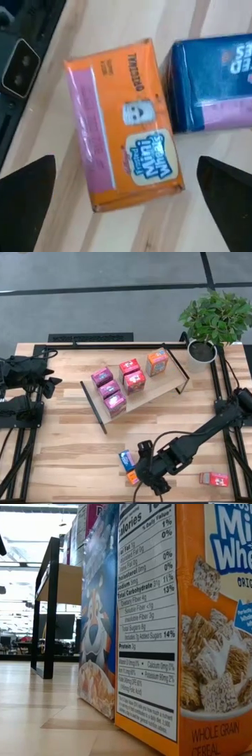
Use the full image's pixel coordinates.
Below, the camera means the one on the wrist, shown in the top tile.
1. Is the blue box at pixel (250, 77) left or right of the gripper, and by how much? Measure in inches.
Right: 2.1 inches.
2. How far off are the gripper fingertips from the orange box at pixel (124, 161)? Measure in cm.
Approx. 1.4 centimeters.
